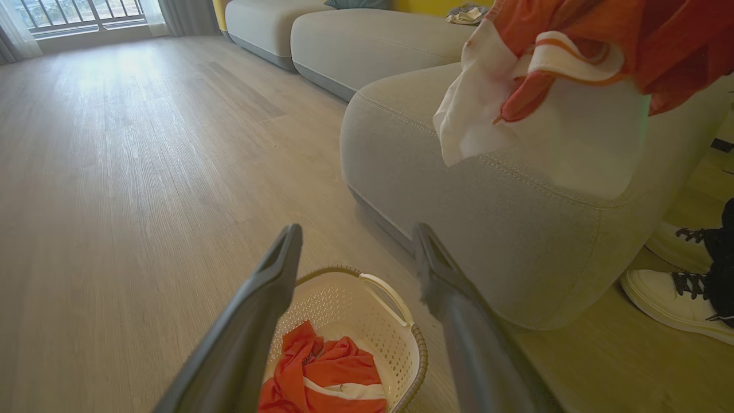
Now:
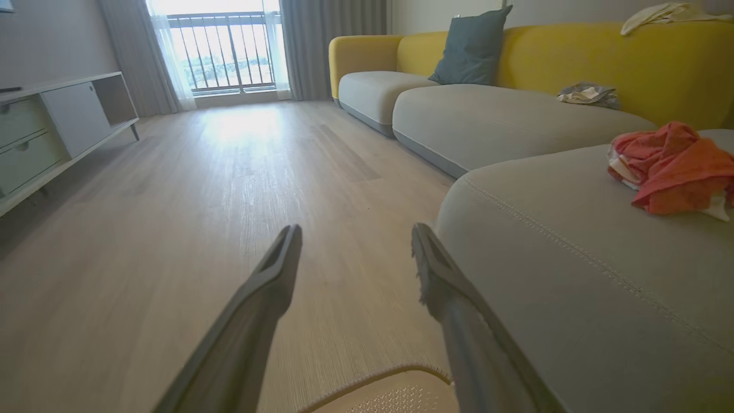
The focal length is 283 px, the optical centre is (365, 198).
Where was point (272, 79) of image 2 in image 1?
[139, 11]
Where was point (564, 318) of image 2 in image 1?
[445, 200]
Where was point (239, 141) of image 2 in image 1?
[108, 89]
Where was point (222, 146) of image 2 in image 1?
[86, 96]
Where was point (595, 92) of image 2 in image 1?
[478, 12]
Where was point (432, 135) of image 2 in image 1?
[333, 64]
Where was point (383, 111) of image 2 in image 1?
[280, 42]
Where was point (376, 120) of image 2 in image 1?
[273, 53]
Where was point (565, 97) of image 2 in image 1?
[453, 18]
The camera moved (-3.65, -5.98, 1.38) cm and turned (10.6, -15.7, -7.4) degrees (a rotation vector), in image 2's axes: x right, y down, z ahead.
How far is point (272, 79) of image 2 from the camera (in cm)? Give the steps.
Match in image 1: (139, 11)
Lens distortion: too large to triangulate
Depth ≈ 350.5 cm
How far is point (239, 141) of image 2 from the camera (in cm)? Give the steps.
Match in image 1: (108, 89)
Lens distortion: too large to triangulate
Depth ≈ 203.8 cm
